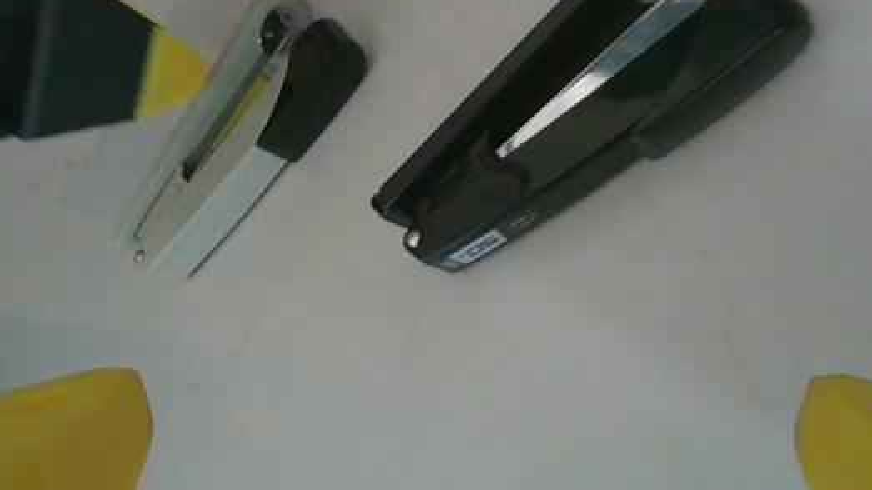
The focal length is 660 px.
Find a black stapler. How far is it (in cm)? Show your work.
Position in the image: (592, 95)
Endpoints: (520, 40), (639, 159)
Size in the image = √((639 - 520)² + (159 - 40)²) = 168 px
Actual size ≈ 5.6 cm
Distance = focal length · actual size / size in the image = 660 · 5.6 / 168 = 22.0 cm
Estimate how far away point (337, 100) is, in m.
0.305
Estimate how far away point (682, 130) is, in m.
0.203
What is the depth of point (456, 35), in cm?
28.8
